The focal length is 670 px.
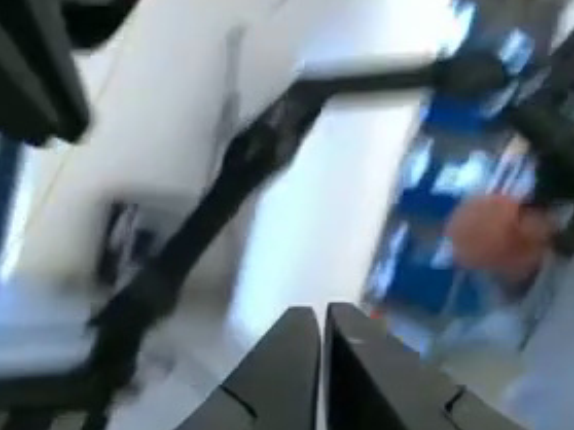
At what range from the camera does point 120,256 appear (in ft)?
9.443

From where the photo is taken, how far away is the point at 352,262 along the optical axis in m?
2.875

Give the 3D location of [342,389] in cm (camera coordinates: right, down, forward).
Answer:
(0.7, 2.4, 9.2)

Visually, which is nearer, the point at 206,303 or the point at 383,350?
the point at 383,350

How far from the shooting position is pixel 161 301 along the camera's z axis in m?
0.810

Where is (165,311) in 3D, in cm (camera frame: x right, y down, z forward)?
(-15.1, 12.0, 82.0)

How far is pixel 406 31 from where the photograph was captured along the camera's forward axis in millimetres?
2795

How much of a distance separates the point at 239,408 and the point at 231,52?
2813mm

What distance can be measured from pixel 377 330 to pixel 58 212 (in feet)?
9.063

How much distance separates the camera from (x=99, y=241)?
2825 millimetres

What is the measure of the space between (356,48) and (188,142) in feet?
2.693

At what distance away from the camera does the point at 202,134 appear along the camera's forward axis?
287.7 centimetres

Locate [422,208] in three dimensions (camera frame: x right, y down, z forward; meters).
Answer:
(0.669, -0.030, 3.349)

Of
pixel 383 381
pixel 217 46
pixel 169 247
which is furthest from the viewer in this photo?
pixel 217 46

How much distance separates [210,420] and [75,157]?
8.905 ft

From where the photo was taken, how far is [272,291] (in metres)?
2.957

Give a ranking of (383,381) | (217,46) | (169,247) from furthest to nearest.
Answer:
1. (217,46)
2. (169,247)
3. (383,381)

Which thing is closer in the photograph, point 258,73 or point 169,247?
point 169,247

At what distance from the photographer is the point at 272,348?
85 millimetres

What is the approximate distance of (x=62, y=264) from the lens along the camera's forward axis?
9.107ft

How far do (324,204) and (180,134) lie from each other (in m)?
0.682

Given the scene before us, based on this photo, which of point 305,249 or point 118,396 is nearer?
point 118,396

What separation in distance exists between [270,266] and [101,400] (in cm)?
213.5
